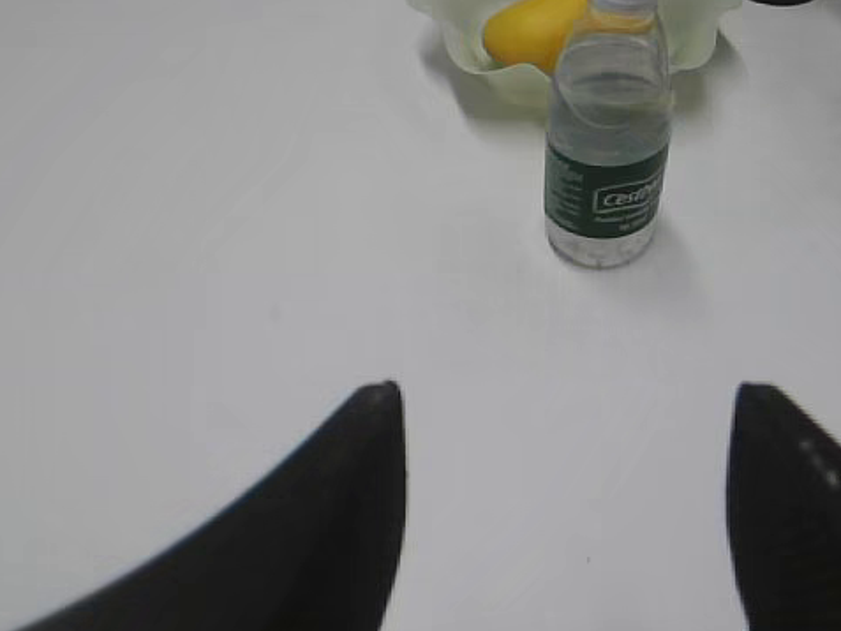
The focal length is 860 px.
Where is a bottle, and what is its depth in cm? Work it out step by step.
Position in the image: (609, 108)
Endpoints: (550, 98), (671, 107)
Size in pixels = √((671 − 550)² + (107 − 98)²) = 121 px
Physical size ≈ 5.6 cm
Depth = focal length × physical size ÷ size in pixels = 860 × 5.6 ÷ 121 = 39.8 cm
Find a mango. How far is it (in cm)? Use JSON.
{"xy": [528, 32], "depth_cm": 53.3}
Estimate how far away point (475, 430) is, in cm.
39.0
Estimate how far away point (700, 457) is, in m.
0.386
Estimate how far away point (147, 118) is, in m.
0.529
